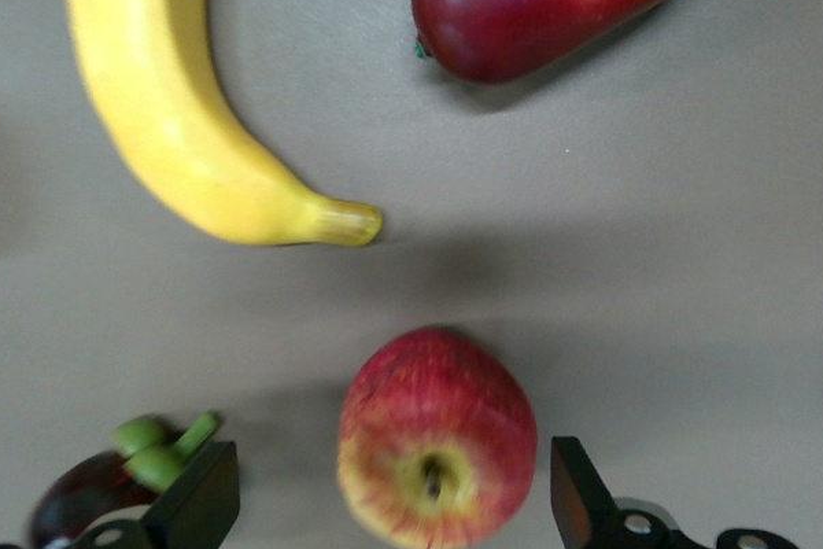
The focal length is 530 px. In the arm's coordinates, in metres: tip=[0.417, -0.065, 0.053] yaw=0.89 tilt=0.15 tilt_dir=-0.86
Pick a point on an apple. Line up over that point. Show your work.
Apple: at (436, 439)
Going straight down, the gripper lands at: (401, 425)
Gap right in the image: about 0.011 m
Gap up in the image: about -0.006 m
Image right, in the arm's axes = (cos(yaw), sin(yaw)) = (cos(0.89), sin(0.89)) = (0.629, 0.777)
Image up, in the arm's axes = (-sin(yaw), cos(yaw)) = (-0.777, 0.629)
Move = gap right * image right + gap up * image up = 0.011 * (0.629, 0.777) + (-0.006) * (-0.777, 0.629) = (0.012, 0.005) m
New position = tip + move = (0.417, -0.065) + (0.012, 0.005) = (0.429, -0.060) m
Distance to move = sqrt(0.012^2 + 0.005^2) = 0.013 m
Already lined up (within 0.02 m)? 0.013 < 0.02, so yes
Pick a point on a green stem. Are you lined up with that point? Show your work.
Green stem: at (158, 467)
Going straight down, the gripper lands at: (401, 425)
Gap right in the image: about -0.099 m
Gap up in the image: about -0.031 m
Image right, in the arm's axes = (cos(yaw), sin(yaw)) = (cos(0.89), sin(0.89)) = (0.629, 0.777)
Image up, in the arm's axes = (-sin(yaw), cos(yaw)) = (-0.777, 0.629)
Move = gap right * image right + gap up * image up = -0.099 * (0.629, 0.777) + (-0.031) * (-0.777, 0.629) = (-0.038, -0.096) m
New position = tip + move = (0.417, -0.065) + (-0.038, -0.096) = (0.379, -0.161) m
Distance to move = sqrt((-0.038)^2 + (-0.096)^2) = 0.103 m
Lined up (within 0.02 m)? 0.103 >= 0.02, so no
